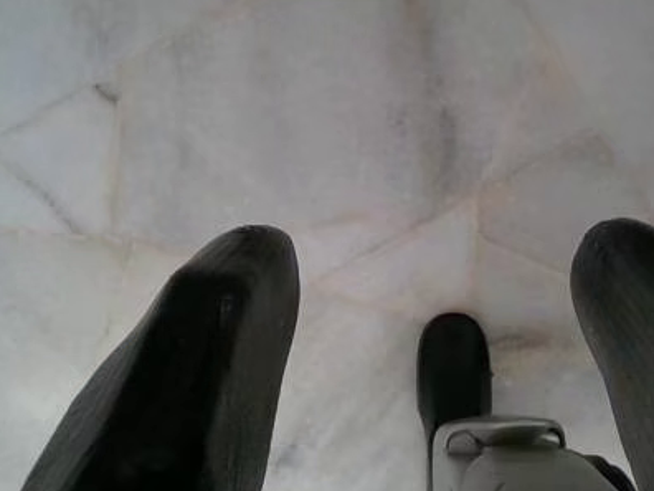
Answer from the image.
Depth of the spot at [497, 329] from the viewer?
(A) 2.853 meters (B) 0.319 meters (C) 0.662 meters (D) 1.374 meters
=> C
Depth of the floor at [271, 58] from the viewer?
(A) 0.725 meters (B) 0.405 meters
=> A
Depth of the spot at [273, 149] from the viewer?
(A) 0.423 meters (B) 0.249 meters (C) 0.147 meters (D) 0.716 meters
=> D
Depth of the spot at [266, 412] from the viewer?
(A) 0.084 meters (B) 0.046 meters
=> A
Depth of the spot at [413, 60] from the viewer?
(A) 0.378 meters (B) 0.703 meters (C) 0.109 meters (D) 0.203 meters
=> B
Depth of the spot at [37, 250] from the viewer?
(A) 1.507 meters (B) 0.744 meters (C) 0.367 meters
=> B
